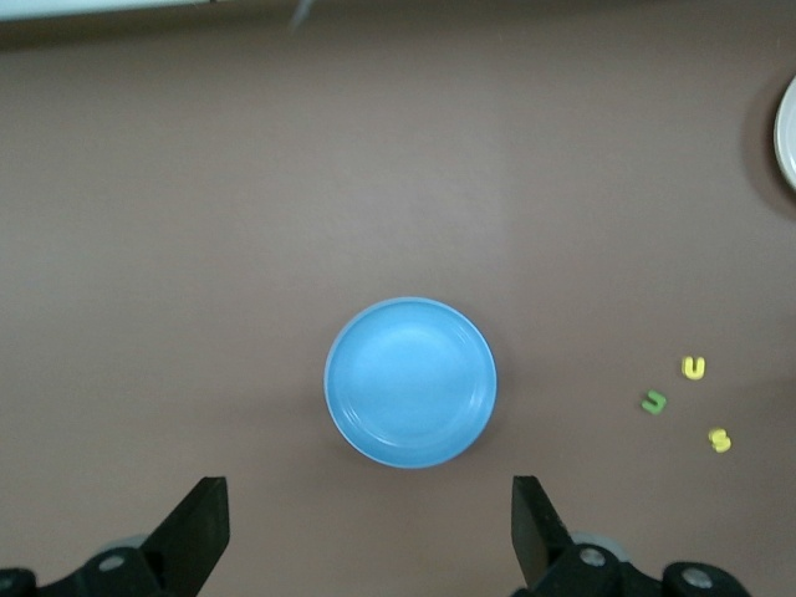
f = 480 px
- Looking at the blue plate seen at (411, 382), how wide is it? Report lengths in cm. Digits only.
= 19.8
